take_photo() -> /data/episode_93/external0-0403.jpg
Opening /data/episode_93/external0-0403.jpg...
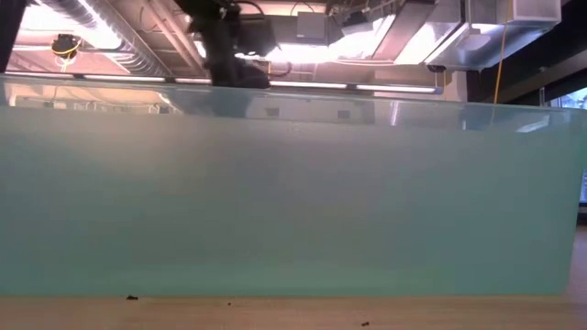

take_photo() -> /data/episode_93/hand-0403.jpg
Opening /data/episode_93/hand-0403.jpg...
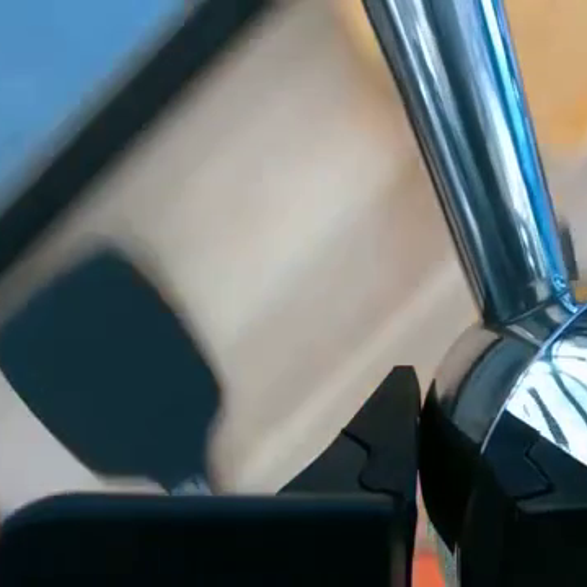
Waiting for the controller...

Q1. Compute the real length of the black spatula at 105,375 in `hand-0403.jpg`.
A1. 119 millimeters.

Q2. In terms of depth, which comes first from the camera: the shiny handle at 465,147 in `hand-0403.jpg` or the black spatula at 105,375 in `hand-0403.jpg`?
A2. The shiny handle.

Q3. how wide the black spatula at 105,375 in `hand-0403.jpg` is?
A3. 83 millimeters.

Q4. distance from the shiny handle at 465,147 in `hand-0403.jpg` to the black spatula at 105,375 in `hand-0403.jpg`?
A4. 220 millimeters.

